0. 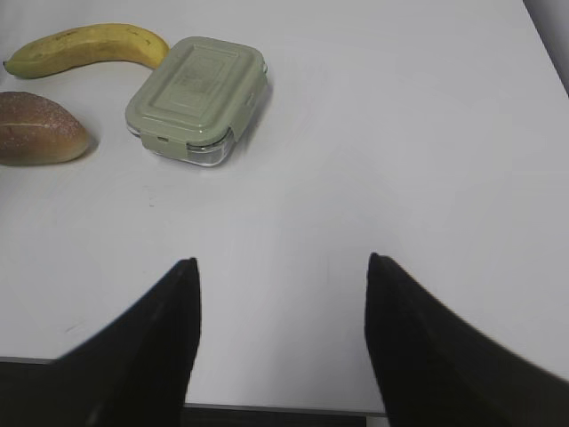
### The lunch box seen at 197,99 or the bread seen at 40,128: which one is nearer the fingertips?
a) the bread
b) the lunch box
b

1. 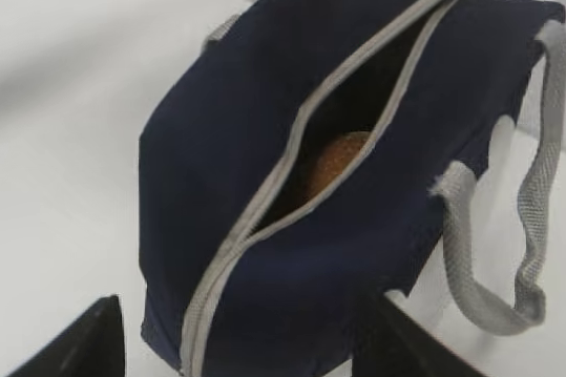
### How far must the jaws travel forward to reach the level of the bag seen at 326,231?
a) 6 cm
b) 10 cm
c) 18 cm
a

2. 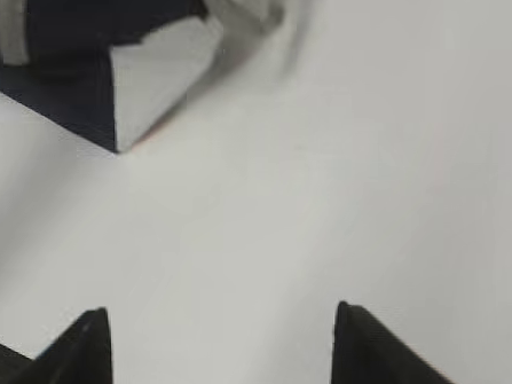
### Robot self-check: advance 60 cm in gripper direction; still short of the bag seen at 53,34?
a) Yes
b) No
b

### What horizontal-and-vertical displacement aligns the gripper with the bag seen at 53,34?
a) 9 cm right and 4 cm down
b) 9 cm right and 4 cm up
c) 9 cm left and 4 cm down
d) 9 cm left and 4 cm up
d

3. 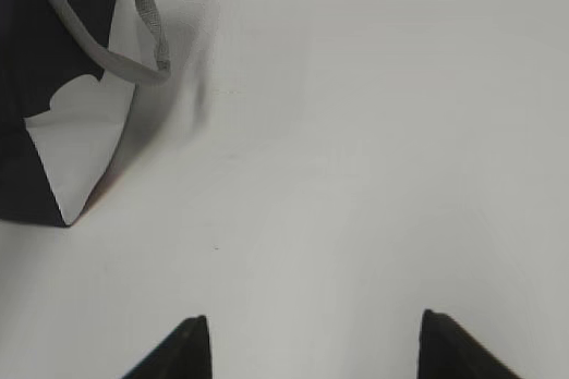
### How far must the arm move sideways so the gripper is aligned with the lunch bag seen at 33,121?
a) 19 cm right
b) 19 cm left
b

